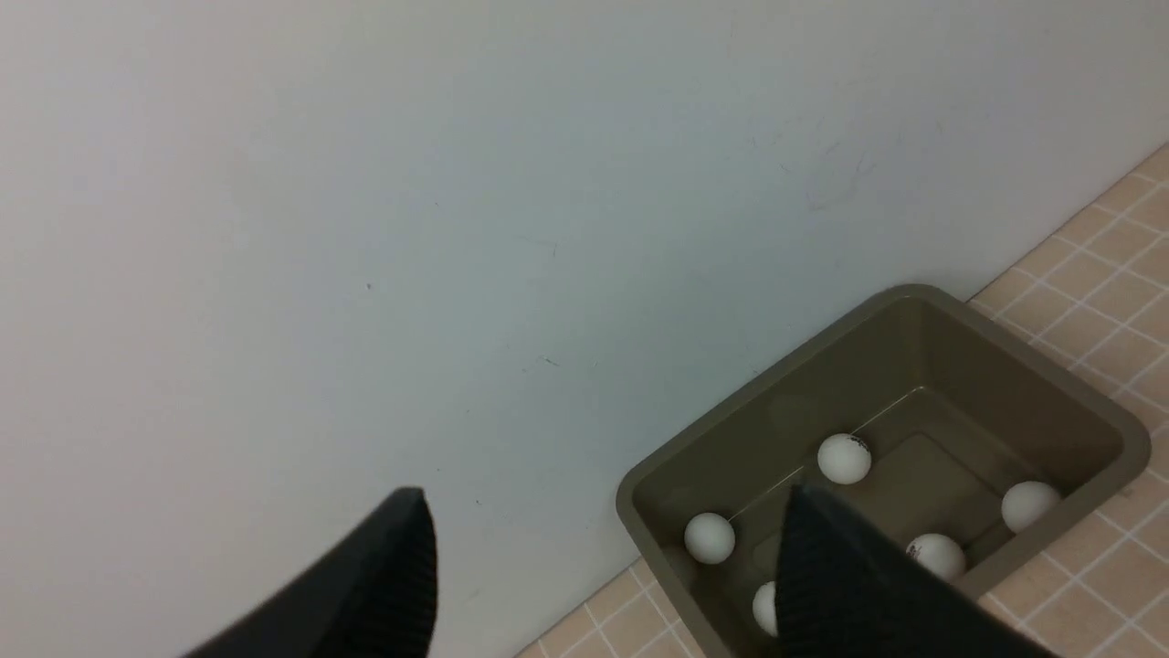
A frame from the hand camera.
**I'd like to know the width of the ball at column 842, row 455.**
1.6 in.

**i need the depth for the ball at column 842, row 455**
25.5 in.

